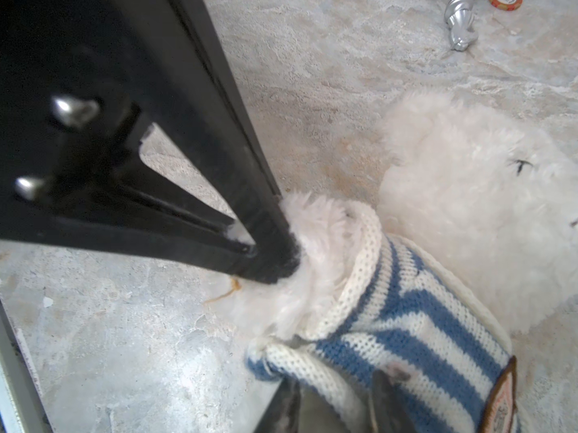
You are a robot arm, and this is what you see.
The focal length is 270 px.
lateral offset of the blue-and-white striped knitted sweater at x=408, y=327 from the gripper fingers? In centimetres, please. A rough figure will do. 3 right
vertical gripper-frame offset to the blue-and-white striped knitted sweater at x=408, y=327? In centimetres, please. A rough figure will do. 2 up
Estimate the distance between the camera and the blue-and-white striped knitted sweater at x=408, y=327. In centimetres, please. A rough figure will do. 9
